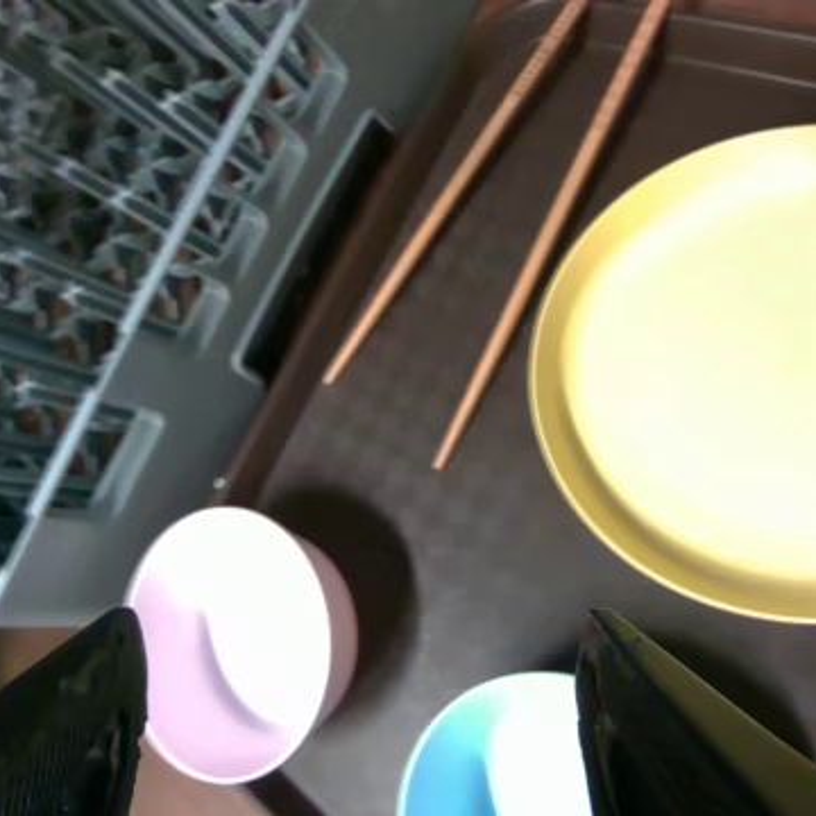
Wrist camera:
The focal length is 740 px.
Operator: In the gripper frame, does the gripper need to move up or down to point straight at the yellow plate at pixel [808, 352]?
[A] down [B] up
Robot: A
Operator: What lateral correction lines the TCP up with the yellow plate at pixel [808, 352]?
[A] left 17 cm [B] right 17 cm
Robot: B
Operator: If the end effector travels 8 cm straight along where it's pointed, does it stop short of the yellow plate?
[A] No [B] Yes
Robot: B
